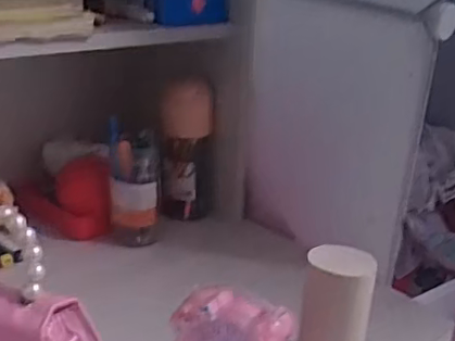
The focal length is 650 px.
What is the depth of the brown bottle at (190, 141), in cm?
84.4
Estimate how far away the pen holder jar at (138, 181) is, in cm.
78.3
